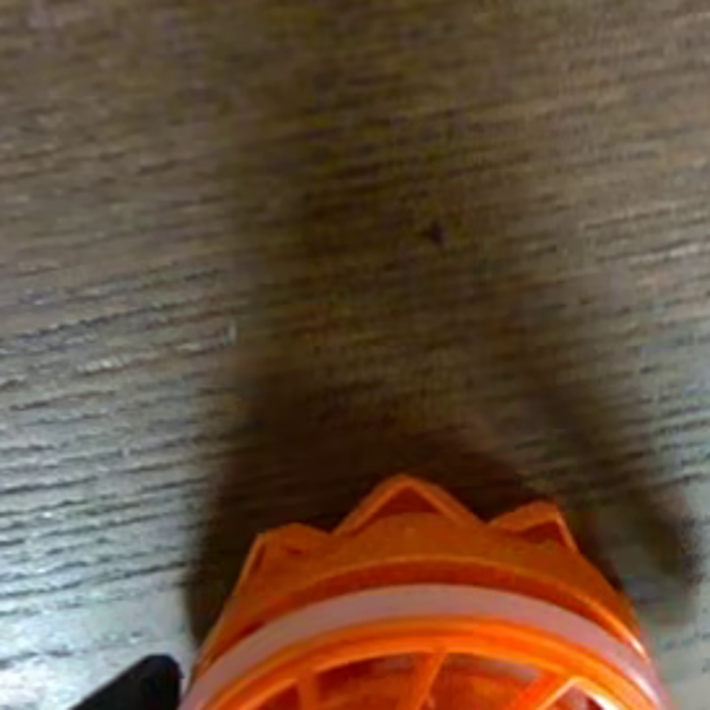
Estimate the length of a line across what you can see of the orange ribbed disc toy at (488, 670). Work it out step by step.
Real size ≈ 4.4 cm
Edges: (198, 670), (654, 670)
Size in the image = 654 - 198 = 456 px
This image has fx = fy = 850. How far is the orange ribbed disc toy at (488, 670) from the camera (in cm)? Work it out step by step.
Depth = focal length * real size / size in the image = 850 * 4.4 / 456 = 8.2 cm
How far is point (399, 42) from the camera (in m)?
0.074
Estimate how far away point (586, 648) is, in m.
0.079
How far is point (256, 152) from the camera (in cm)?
7.7
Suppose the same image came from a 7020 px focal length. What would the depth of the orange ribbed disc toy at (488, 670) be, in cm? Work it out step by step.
Depth = focal length * real size / size in the image = 7020 * 4.4 / 456 = 67.7 cm
